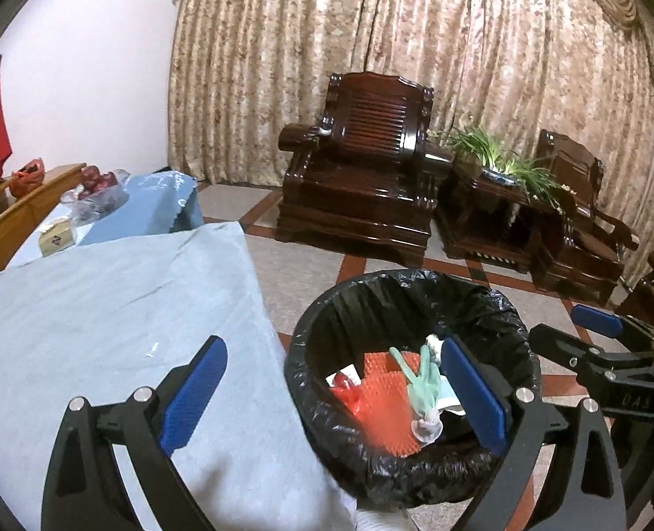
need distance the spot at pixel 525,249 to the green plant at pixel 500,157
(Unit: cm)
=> 60.7 cm
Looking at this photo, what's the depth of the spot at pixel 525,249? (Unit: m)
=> 1.412 m
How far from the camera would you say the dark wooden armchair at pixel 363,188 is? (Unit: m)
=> 1.289 m
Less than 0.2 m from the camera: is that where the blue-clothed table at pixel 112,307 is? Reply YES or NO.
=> NO
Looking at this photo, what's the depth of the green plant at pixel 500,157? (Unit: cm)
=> 128.8 cm
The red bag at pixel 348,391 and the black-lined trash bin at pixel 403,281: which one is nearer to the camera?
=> the red bag
